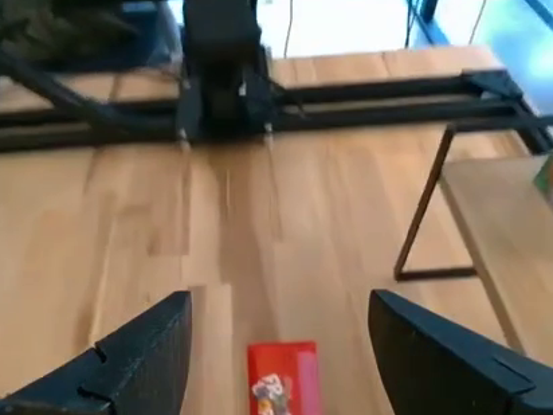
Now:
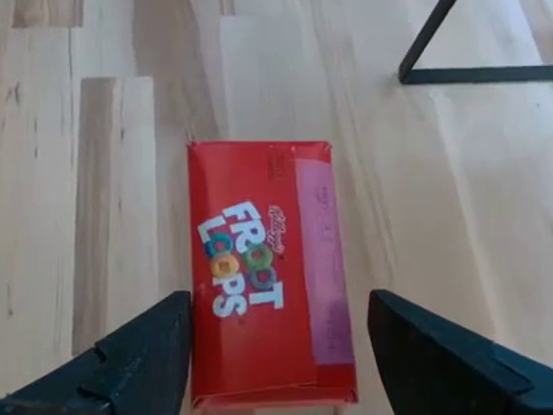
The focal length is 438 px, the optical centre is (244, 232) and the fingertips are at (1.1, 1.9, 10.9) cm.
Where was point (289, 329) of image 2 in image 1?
out of view
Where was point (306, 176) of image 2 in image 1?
[302, 362]
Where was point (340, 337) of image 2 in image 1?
out of view
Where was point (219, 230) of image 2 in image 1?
[261, 388]
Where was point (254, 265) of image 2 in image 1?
[277, 405]
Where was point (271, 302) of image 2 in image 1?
out of view
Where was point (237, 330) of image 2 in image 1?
out of view
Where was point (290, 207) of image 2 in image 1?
[295, 377]
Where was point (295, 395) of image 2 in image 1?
out of view
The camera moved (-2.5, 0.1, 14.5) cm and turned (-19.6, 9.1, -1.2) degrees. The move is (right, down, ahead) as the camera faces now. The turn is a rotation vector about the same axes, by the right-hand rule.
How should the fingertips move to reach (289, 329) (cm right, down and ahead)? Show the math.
Match in image 1: out of view, so can't triangulate
Estimated depth: about 10.3 cm
Right of the camera = (x - centre x) * depth / focal length = (289 - 244) * 10.3 / 438 = 1.1 cm
Down from the camera = (y - centre y) * depth / focal length = (329 - 232) * 10.3 / 438 = 2.3 cm
Offset = (right, down, depth) - fingertips = (1.1, 2.3, 10.3) - (1.1, 1.9, 10.9) = (0.0, 0.4, -0.6) cm
Would the fingertips close on that exact spot? yes
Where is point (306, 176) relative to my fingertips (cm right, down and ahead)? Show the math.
Match in image 1: (302, 362)
Lens distortion: small
Without the rotation = (302, 362) rotated by (19.6, -9.1, 1.2) degrees = (229, 208)
Shift in x = 229 - 306 = -77 px
Pixels from centre = 229 - 244 = -15 px
Depth = (focal length * move right - pixels from centre * move ahead) / shift = (438 * (-2.5) - (-15) * 14.5) / (-77) = (-1095 - (-217.5)) / (-77) = -877.5 / (-77) = 11.4 cm
Right of the camera = (x - centre x) * depth / focal length = (306 - 244) * 11.4 / 438 = 1.6 cm
Down from the camera = (y - centre y) * depth / focal length = (176 - 232) * 11.4 / 438 = -1.5 cm
Offset = (right, down, depth) - fingertips = (1.6, -1.5, 11.4) - (1.1, 1.9, 10.9) = (0.5, -3.4, 0.5) cm
Would the fingertips close on that exact spot? no
